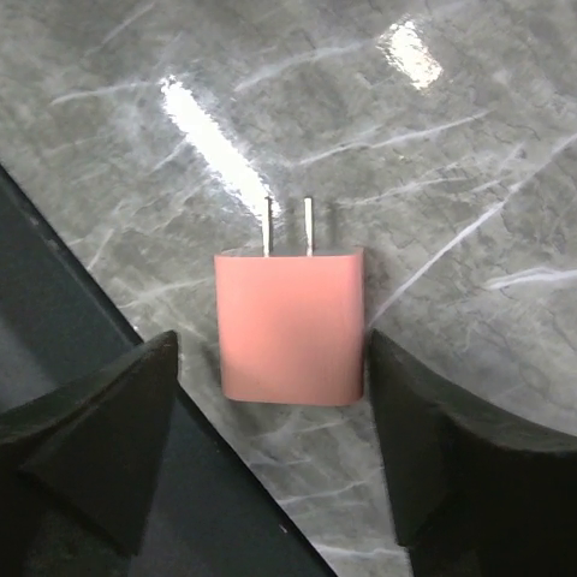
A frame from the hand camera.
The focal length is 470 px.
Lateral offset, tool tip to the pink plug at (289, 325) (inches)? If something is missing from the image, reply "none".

0.2 inches to the right

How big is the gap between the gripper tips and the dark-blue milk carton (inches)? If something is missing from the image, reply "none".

none

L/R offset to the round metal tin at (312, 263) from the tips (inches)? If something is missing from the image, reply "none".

none

